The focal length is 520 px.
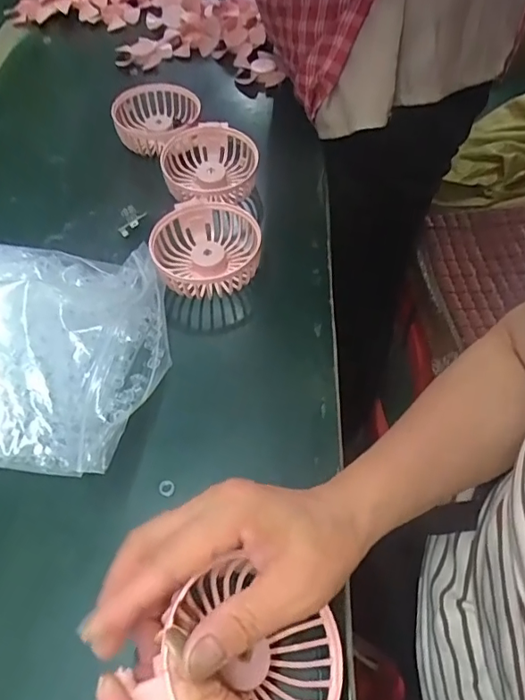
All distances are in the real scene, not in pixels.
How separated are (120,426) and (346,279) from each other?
51.3 cm

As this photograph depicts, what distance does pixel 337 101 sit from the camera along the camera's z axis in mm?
495

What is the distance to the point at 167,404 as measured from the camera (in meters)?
0.375

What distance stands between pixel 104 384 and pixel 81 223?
19.2cm

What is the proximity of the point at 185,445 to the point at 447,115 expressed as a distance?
1.327 feet

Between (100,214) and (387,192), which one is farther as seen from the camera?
(387,192)

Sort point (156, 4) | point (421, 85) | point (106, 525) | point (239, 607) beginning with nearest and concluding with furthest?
point (239, 607), point (106, 525), point (421, 85), point (156, 4)

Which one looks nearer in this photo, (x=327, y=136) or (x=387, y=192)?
(x=327, y=136)

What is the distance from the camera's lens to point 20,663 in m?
0.278

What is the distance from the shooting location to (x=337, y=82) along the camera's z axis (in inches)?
18.99

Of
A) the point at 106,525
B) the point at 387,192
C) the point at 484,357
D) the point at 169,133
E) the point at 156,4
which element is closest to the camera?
the point at 106,525

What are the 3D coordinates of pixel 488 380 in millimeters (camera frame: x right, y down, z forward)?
(154, 21, 354)

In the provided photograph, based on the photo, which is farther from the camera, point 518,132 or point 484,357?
point 518,132

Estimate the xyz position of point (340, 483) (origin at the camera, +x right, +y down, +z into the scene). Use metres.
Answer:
(0.041, 0.071, 0.275)

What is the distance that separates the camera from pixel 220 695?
20.9cm

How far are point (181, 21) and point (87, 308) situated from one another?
500 millimetres

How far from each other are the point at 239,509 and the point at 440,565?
0.664 ft

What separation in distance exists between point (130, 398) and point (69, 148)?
0.353 m

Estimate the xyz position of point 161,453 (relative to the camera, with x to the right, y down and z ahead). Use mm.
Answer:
(-69, 70, 354)

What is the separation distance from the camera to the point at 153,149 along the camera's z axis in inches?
20.73

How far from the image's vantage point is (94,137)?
0.578 metres

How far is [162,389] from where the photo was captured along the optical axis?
375 millimetres

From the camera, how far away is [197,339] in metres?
0.400
